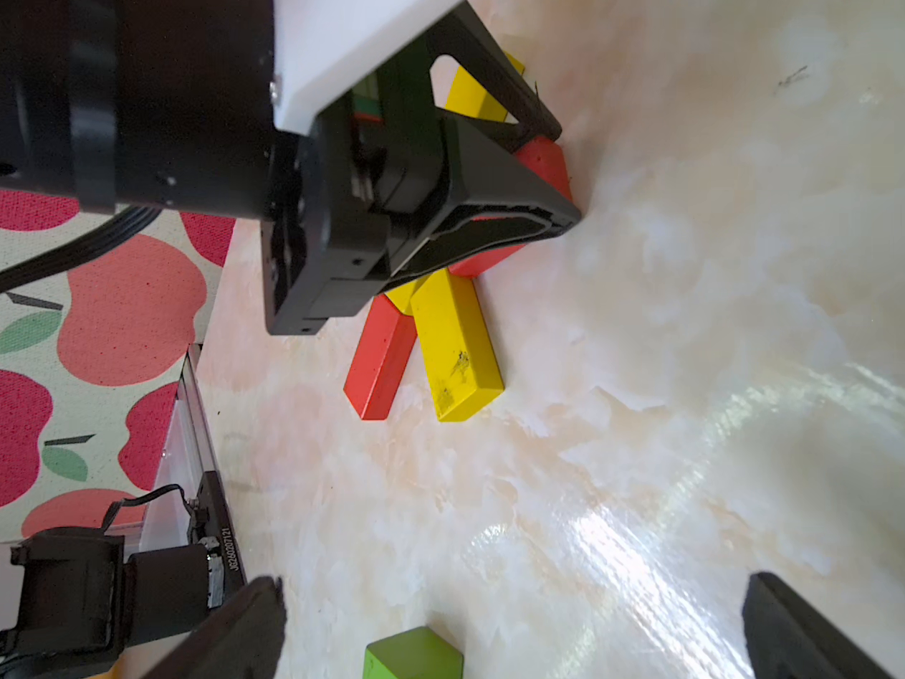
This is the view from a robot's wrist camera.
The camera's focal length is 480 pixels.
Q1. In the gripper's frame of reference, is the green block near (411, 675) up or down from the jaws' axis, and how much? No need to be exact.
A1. 10 centimeters down relative to the gripper axis.

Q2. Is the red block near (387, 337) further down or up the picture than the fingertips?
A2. In the picture, the red block near (387, 337) appears further up.

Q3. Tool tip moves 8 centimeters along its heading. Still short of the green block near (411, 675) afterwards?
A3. no

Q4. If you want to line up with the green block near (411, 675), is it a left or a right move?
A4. Left, judging by the image.

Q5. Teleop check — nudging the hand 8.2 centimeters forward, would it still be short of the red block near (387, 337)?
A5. yes

